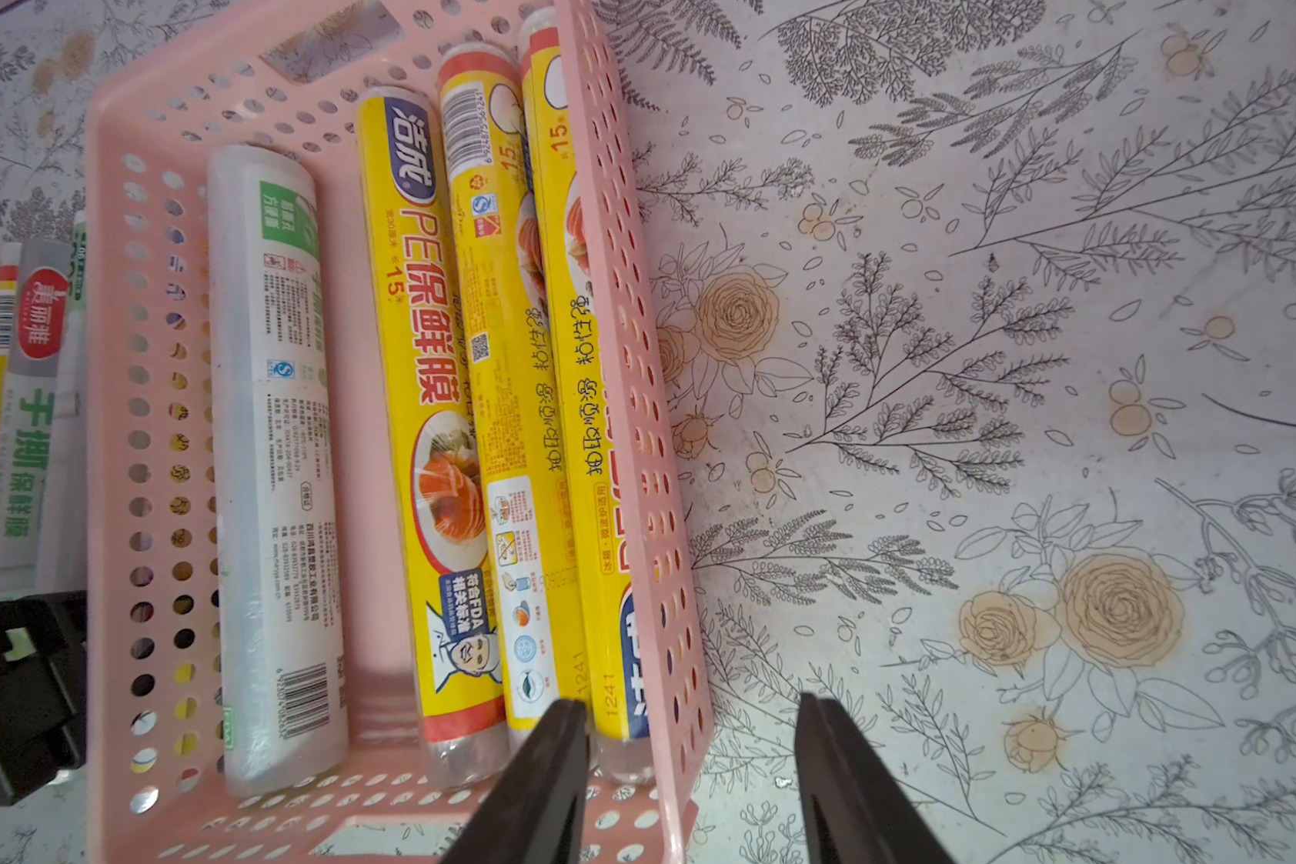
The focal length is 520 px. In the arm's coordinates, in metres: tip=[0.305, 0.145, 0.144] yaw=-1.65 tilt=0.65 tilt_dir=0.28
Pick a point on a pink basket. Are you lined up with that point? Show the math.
Pink basket: pixel (185, 847)
Spot straight below the gripper: (770, 612)
Gap right in the picture ≈ -0.237 m
Gap up in the picture ≈ -0.090 m
Picture right, in the arm's axes = (cos(yaw), sin(yaw)) = (cos(-1.65), sin(-1.65)) = (-0.079, -0.997)
Picture up, in the arm's axes = (-sin(yaw), cos(yaw)) = (0.997, -0.079)
Move = gap right * picture right + gap up * picture up = -0.237 * (-0.079, -0.997) + (-0.090) * (0.997, -0.079) = (-0.071, 0.243) m
Target = tip + move = (0.305, 0.145) + (-0.071, 0.243) = (0.234, 0.388) m
Length of the move = sqrt((-0.071)^2 + 0.243^2) = 0.253 m
Lined up (within 0.02 m)? 0.253 >= 0.02, so no
